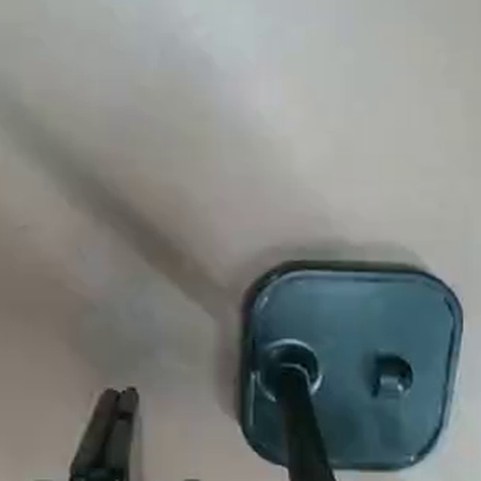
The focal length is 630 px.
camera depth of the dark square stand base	35.5cm
